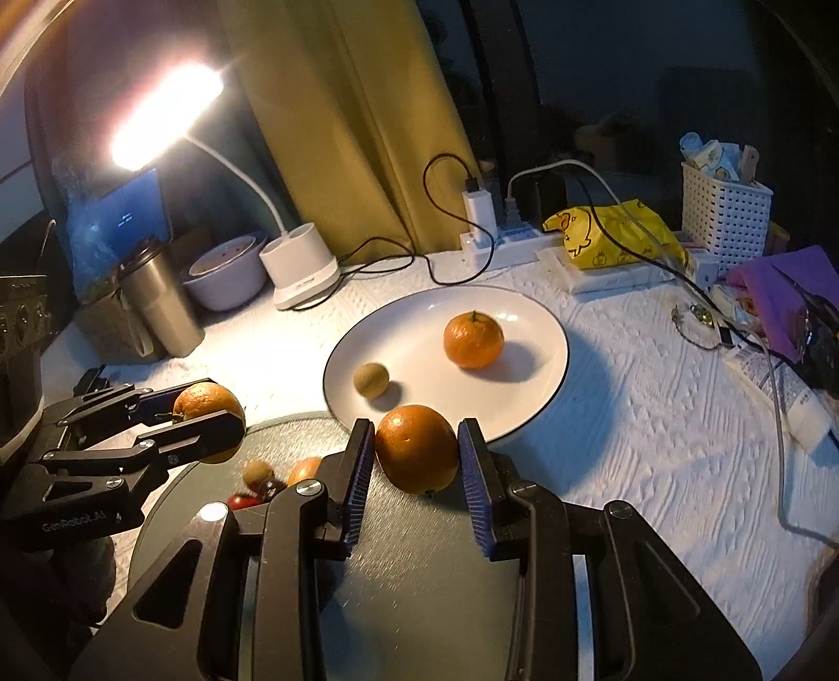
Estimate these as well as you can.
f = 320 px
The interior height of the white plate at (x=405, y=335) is 0.02 m.
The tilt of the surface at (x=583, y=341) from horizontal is 0°.
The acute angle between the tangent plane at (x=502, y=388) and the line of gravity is 87°.
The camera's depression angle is 37°.
